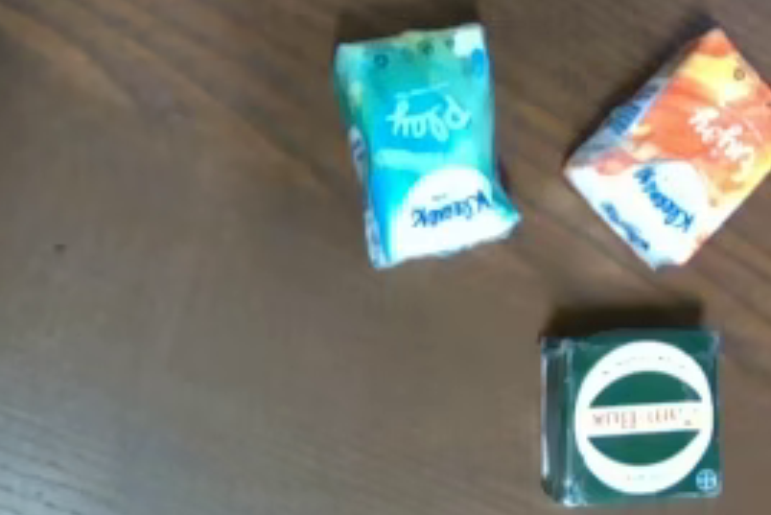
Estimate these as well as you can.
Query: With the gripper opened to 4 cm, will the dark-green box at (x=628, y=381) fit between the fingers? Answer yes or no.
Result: No
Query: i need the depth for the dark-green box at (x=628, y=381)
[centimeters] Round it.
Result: The dark-green box at (x=628, y=381) sits about 34 cm away.
